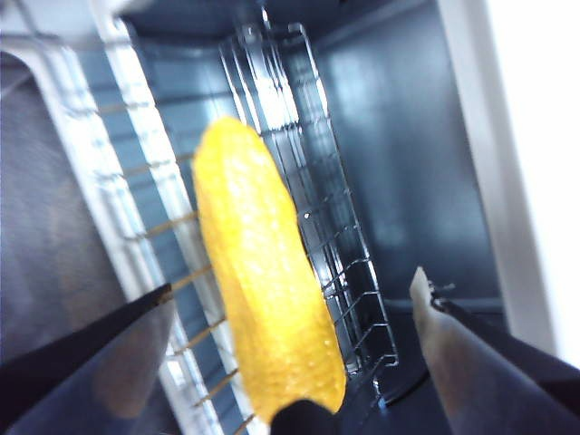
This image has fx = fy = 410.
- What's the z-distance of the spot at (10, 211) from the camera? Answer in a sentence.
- In camera coordinates, the spot at (10, 211) has a depth of 183 millimeters.
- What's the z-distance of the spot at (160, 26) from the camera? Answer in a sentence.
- In camera coordinates, the spot at (160, 26) has a depth of 203 millimeters.
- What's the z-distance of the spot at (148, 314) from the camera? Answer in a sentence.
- In camera coordinates, the spot at (148, 314) has a depth of 107 millimeters.
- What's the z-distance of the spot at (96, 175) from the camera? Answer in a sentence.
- In camera coordinates, the spot at (96, 175) has a depth of 189 millimeters.
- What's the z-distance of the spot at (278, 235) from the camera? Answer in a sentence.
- In camera coordinates, the spot at (278, 235) has a depth of 170 millimeters.
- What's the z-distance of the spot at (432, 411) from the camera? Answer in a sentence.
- In camera coordinates, the spot at (432, 411) has a depth of 247 millimeters.
